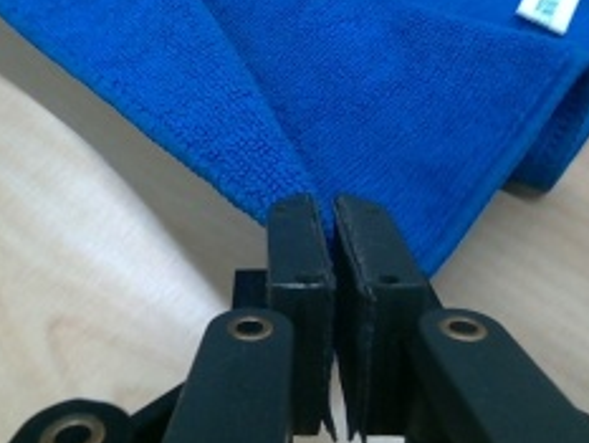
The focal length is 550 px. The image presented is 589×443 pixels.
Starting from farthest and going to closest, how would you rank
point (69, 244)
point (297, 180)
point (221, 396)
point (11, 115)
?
point (11, 115) → point (69, 244) → point (297, 180) → point (221, 396)

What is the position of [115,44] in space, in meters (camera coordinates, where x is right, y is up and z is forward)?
(-0.061, 0.060, 0.181)

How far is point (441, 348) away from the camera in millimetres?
68

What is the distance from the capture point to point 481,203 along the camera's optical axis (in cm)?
16.1

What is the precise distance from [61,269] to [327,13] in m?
0.137

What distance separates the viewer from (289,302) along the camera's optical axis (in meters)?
0.077

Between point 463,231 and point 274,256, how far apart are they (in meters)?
0.090

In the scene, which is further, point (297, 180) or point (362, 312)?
point (297, 180)

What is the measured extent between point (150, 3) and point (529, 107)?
0.130m

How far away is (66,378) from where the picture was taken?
0.144 meters

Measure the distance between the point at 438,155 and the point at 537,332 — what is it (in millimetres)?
61

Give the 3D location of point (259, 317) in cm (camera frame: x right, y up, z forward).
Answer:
(-0.5, -1.3, 7.3)

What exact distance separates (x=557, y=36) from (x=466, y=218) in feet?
0.356

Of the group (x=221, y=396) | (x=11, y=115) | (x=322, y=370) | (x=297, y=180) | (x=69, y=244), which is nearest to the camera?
(x=221, y=396)

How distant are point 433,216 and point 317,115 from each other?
5.7 centimetres

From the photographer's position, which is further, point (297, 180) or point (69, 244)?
point (69, 244)

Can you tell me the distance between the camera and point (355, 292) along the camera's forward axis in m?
0.080

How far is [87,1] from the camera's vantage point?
0.192 meters

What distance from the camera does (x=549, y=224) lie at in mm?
175

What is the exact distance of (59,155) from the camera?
182 mm

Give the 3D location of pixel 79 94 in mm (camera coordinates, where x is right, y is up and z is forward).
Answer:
(-79, 46, 197)

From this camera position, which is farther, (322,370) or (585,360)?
(585,360)

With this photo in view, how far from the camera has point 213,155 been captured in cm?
14.9
